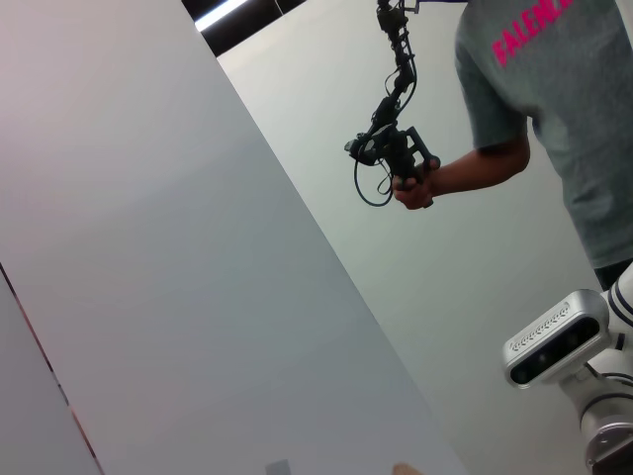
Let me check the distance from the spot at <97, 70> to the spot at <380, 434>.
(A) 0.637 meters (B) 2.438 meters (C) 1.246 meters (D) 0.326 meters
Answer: A
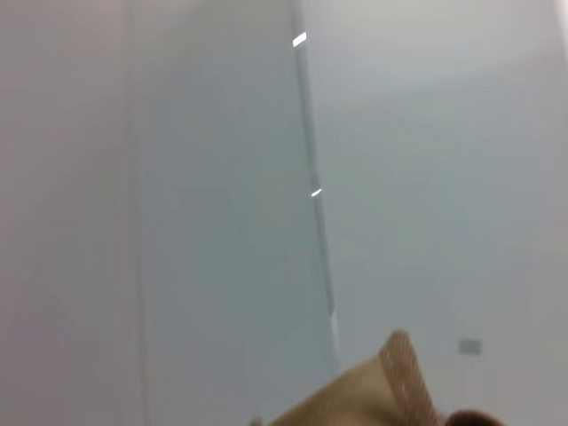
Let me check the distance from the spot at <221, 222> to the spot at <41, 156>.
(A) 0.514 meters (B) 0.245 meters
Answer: B
